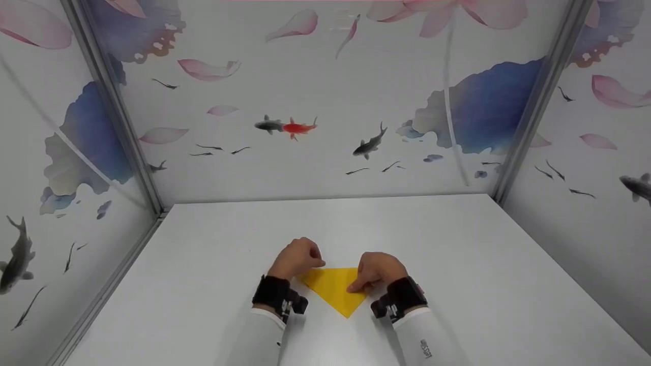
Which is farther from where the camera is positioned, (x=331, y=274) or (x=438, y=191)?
(x=438, y=191)

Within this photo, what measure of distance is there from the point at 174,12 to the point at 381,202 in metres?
0.806

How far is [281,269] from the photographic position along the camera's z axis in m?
0.538

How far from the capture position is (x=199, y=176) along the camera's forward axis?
906mm

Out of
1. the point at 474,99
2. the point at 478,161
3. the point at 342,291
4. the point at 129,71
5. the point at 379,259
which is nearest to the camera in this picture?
the point at 379,259

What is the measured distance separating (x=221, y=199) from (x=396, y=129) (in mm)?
643

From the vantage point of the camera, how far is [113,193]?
75.3 centimetres

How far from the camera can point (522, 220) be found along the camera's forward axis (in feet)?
2.867

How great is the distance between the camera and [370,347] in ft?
1.744

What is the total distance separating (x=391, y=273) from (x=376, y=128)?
47.5 centimetres

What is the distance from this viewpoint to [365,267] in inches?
23.65

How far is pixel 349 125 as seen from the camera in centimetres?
83.9

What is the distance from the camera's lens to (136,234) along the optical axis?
2.827ft

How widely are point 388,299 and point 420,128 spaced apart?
0.552m

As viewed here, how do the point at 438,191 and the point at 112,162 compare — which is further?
the point at 438,191

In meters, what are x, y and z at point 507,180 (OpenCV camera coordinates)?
(0.644, -0.006, 0.929)

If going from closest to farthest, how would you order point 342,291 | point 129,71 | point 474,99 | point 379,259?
point 379,259 < point 342,291 < point 129,71 < point 474,99

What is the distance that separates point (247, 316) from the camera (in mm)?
567

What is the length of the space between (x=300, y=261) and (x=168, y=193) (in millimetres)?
609

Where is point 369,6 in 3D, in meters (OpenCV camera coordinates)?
(0.120, -0.432, 0.663)

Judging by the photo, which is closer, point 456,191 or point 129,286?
point 129,286

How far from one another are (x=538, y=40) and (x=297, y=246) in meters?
0.833

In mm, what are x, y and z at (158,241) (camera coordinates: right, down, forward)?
(-463, 168, 771)
